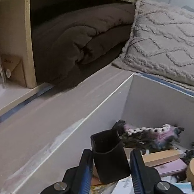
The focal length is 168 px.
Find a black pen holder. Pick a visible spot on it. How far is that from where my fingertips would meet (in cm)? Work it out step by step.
Where the fingertips would meet: pixel (109, 156), depth: about 13.1 cm
Black pen holder: pixel (109, 156), depth: about 10.3 cm
Forward = object depth - fingertip depth = 10.3 - 13.1 = -2.8 cm
Right of the fingertips: about 0.0 cm
Down from the fingertips: about -0.7 cm
Distance = sqrt(forward^2 + right^2 + down^2) = sqrt((-2.8)^2 + 0.0^2 + (-0.7)^2) = 2.9 cm
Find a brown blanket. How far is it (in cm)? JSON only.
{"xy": [79, 42], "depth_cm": 39.8}
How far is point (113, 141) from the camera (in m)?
0.119
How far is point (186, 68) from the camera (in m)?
0.590
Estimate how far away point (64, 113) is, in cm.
38.5
